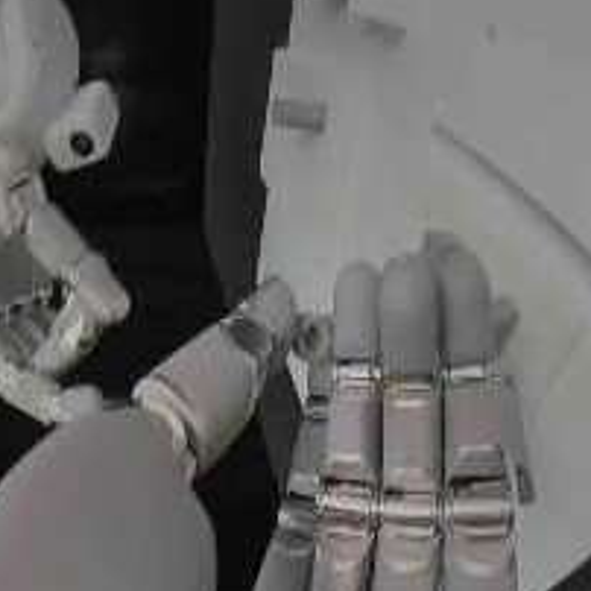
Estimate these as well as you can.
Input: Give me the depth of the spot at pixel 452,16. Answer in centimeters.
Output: 18.4 cm
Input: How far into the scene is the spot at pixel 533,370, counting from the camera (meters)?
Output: 0.149 m
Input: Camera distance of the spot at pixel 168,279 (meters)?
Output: 1.391 m
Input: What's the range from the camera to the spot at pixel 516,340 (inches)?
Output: 6.1 in
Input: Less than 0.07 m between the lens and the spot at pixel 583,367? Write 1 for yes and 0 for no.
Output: 0
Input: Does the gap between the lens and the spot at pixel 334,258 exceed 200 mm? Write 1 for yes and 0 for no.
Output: 1
